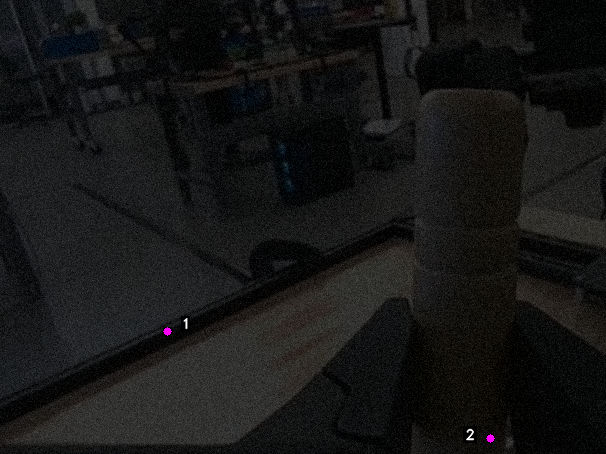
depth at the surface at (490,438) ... 0.1 m
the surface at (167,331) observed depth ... 0.7 m
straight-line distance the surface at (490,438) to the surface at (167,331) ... 0.6 m
